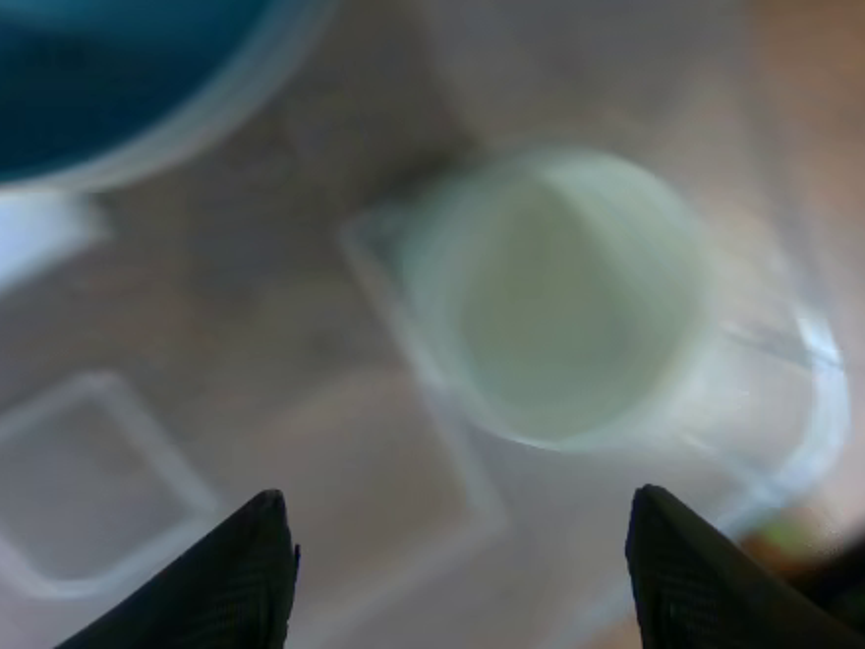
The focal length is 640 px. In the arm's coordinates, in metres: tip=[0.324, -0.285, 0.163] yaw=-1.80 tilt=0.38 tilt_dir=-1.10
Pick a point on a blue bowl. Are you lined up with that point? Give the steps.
Blue bowl: pixel (30, 50)
Where the gripper would land: (337, 292)
Offset right in the image ~ -0.091 m
Offset up in the image ~ 0.083 m
Image right, in the arm's axes = (cos(yaw), sin(yaw)) = (cos(-1.80), sin(-1.80)) = (-0.227, -0.974)
Image up, in the arm's axes = (-sin(yaw), cos(yaw)) = (0.974, -0.227)
Move = offset right * image right + offset up * image up = -0.091 * (-0.227, -0.974) + 0.083 * (0.974, -0.227) = (0.101, 0.070) m
Goal = tip + move = (0.324, -0.285) + (0.101, 0.070) = (0.425, -0.215) m
Distance to move = sqrt(0.101**2 + 0.070**2) = 0.123 m
Lined up (within 0.02 m)? 0.123 >= 0.02, so no
